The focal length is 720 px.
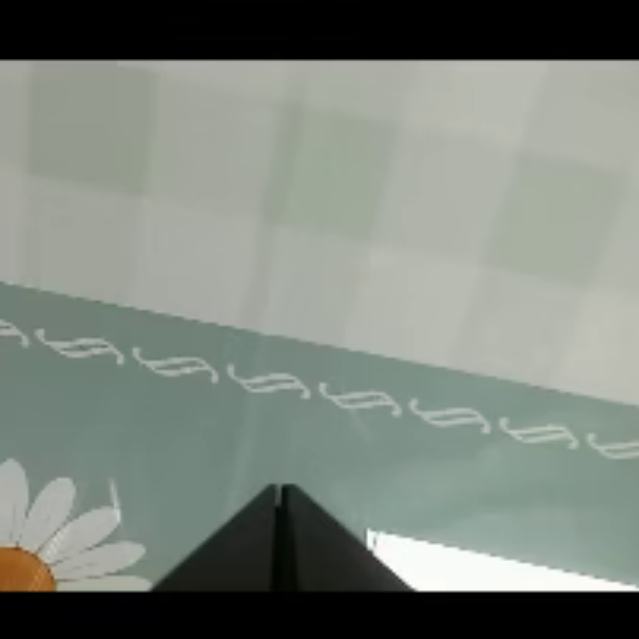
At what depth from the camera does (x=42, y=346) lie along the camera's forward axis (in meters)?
0.28

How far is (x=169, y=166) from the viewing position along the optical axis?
10.19 inches

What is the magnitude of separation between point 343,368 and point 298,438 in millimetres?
36

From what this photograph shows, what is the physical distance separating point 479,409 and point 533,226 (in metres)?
0.08

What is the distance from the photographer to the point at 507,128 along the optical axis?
26.1 centimetres

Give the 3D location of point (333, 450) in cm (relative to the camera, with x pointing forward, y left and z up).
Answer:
(30.4, -0.6, -5.5)

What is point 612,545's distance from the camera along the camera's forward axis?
1.076 ft

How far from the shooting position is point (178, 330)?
0.924 ft

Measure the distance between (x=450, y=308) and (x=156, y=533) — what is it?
0.16m

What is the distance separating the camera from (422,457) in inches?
12.09

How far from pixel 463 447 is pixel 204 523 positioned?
0.385ft

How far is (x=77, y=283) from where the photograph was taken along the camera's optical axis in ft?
0.89

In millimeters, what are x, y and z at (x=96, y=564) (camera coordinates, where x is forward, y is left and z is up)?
(318, 101, -112)

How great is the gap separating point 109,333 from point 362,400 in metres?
0.10

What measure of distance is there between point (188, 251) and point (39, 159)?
0.200 feet

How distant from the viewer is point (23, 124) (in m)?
0.25

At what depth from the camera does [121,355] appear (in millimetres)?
284

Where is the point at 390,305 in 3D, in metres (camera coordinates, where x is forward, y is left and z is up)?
(0.282, -0.027, 0.005)
